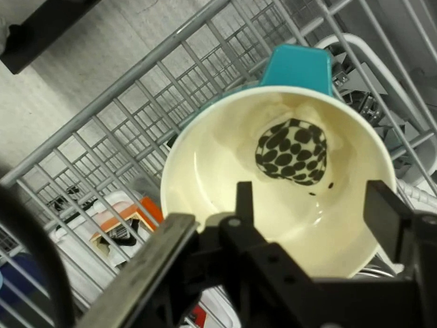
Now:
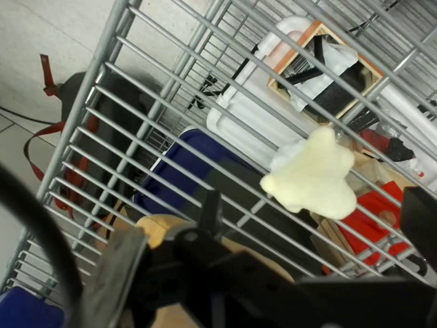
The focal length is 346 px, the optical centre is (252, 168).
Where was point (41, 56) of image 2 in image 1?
out of view
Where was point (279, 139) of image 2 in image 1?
[97, 275]
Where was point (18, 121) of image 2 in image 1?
out of view
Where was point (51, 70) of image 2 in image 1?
out of view
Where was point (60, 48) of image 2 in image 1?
out of view
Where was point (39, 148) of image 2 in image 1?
out of view
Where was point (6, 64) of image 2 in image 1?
out of view
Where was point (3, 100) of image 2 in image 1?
out of view
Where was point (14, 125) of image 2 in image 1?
out of view
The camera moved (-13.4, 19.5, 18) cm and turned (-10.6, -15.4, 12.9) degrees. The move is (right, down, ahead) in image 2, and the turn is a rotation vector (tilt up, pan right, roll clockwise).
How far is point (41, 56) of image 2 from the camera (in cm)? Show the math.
In image 1: out of view, so can't triangulate
Estimated depth: about 106.7 cm
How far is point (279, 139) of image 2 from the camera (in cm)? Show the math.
In image 1: (97, 275)
Lens distortion: small
With the camera's turn undone = (97, 275) rotated by (10.6, 15.4, -12.9) degrees = (220, 222)
Shift in y = 222 - 139 = 83 px
Pixels from centre = 222 - 168 = 54 px
Depth = (focal length * move down - pixels from centre * move ahead) / shift = (346 * 19.5 - 54 * 18) / 83 = (6747 - 972) / 83 = 5775 / 83 = 69.6 cm
